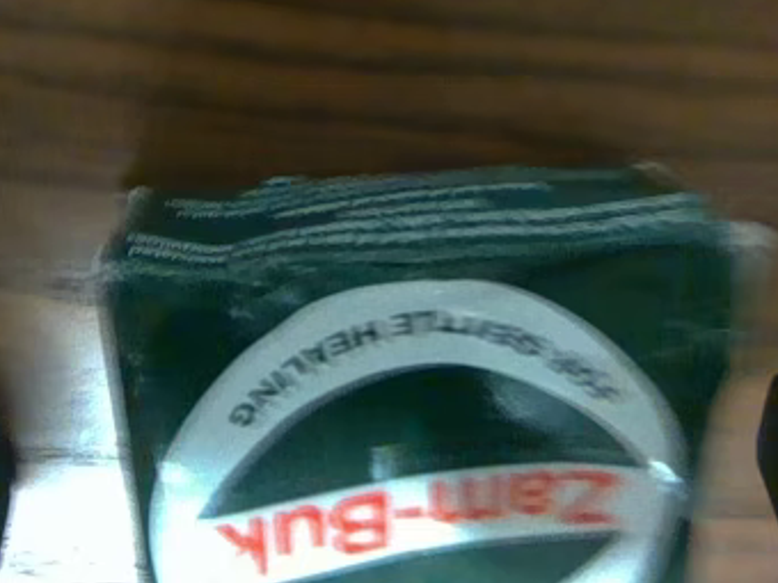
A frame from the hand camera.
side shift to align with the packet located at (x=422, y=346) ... Right 0.7 cm
